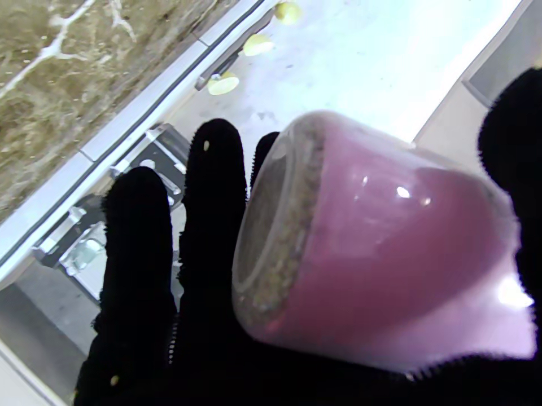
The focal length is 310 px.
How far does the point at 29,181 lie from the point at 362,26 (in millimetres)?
515

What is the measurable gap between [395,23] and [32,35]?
483 millimetres

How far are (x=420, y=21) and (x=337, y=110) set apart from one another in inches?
8.49

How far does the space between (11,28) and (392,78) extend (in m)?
0.452

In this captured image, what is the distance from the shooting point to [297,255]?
0.227 ft

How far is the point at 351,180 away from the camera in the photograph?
68mm

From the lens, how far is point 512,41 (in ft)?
1.601

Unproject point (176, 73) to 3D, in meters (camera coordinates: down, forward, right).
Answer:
(-0.192, 0.463, -0.138)

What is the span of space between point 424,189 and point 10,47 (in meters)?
0.300

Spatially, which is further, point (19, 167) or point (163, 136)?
point (163, 136)

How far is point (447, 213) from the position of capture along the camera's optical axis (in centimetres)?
6.9

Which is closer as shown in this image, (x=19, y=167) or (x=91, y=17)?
(x=91, y=17)

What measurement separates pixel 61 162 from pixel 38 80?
0.153m

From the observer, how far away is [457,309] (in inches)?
2.78

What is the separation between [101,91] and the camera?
0.371 meters

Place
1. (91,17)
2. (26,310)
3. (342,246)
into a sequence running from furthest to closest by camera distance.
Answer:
(26,310) > (91,17) > (342,246)

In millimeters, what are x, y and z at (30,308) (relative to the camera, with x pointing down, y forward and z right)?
(136, 414, -309)

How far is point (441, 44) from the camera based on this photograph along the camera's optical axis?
481 millimetres

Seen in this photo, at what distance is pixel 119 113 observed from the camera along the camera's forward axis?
0.445m

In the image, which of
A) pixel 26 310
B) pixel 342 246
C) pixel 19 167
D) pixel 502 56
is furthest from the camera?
pixel 502 56

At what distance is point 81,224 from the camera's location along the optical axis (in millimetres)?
426

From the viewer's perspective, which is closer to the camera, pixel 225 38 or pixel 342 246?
pixel 342 246

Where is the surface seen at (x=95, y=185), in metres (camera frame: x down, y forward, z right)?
(-0.023, 0.433, -0.238)
